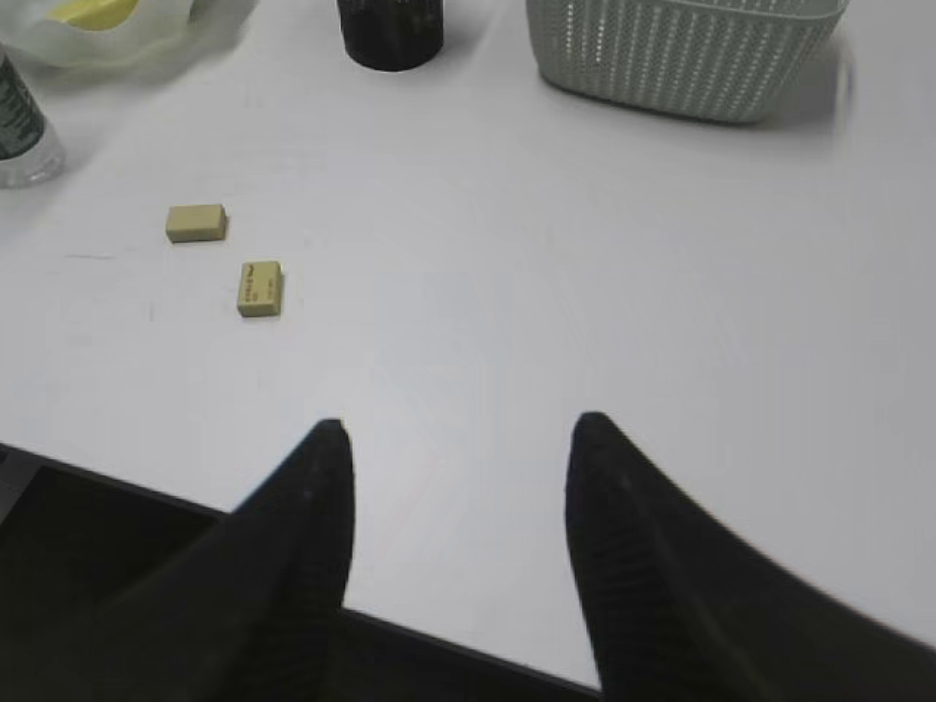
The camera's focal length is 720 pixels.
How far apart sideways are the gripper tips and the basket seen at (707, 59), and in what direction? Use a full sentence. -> Laterally, the basket seen at (707, 59) lies away from the gripper tips by 15.5 centimetres right.
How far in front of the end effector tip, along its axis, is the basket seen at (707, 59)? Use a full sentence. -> To be level with the basket seen at (707, 59), the gripper must still advance 36.3 centimetres.
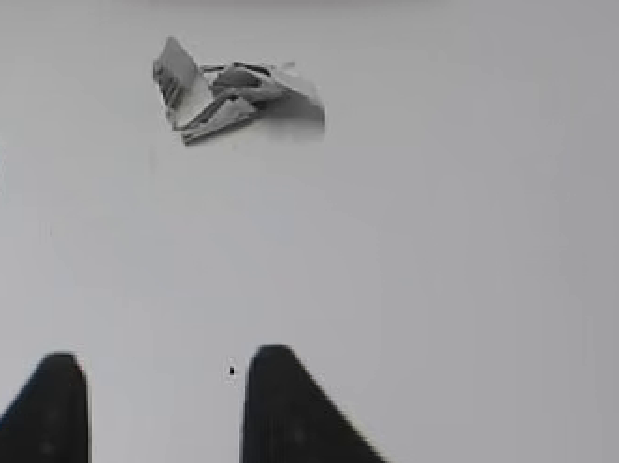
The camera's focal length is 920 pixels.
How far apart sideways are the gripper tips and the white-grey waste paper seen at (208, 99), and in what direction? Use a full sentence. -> Laterally, the white-grey waste paper seen at (208, 99) lies away from the gripper tips by 2.5 centimetres right.
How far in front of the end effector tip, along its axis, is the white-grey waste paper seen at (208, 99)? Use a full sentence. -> To be level with the white-grey waste paper seen at (208, 99), the gripper must still advance 33.7 centimetres.
